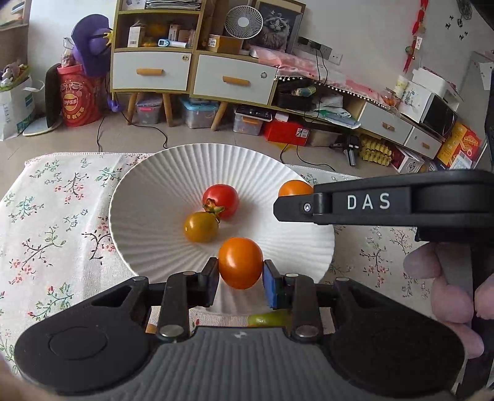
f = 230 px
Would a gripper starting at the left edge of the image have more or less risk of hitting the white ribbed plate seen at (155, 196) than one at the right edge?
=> more
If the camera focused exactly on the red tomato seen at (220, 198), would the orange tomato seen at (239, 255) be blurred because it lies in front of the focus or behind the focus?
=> in front of the focus
